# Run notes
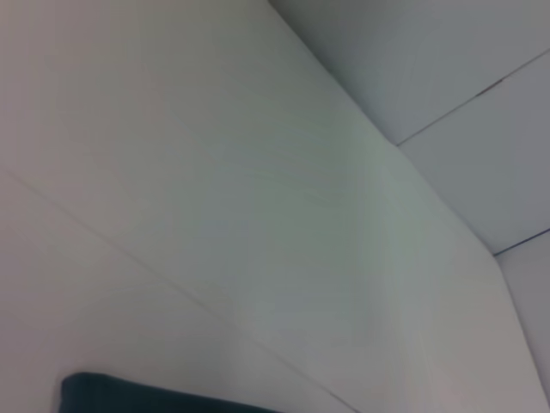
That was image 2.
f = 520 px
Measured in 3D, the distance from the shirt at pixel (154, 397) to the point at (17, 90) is 19.3 cm.
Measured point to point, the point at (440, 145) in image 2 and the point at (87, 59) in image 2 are 69.9 cm apart.
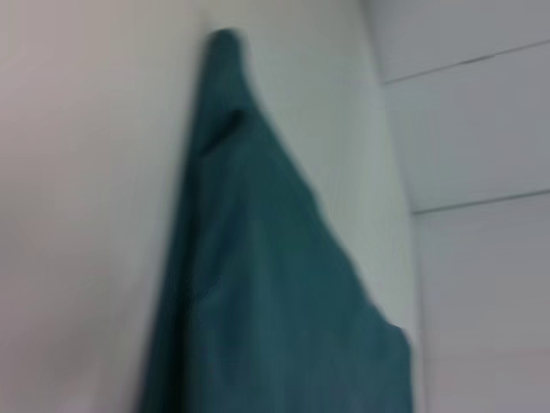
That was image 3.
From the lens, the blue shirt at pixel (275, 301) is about 30.0 cm away.
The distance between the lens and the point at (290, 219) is 34.8 cm.
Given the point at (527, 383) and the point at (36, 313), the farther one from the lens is the point at (527, 383).
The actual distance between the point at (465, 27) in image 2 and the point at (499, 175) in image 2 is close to 30.7 cm.
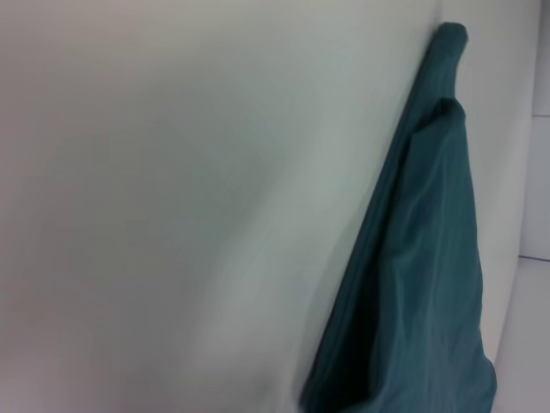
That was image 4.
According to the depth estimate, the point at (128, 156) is 10.7 cm from the camera.
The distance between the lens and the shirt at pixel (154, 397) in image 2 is 27.7 cm.
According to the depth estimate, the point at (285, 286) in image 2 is 42.9 cm from the camera.
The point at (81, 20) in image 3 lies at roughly 18.5 cm from the camera.
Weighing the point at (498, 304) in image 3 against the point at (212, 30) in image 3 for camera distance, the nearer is the point at (212, 30) in image 3.
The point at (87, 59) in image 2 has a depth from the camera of 37.7 cm.
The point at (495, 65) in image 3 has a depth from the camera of 95.6 cm.
